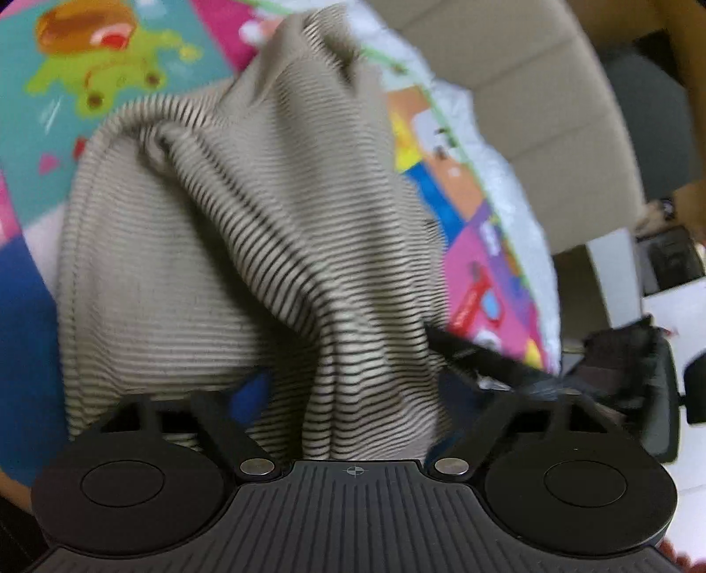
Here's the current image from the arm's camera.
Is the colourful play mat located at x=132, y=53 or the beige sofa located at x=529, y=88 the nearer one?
colourful play mat
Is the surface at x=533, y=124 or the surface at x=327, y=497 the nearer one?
surface at x=327, y=497
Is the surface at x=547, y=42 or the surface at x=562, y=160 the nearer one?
surface at x=547, y=42
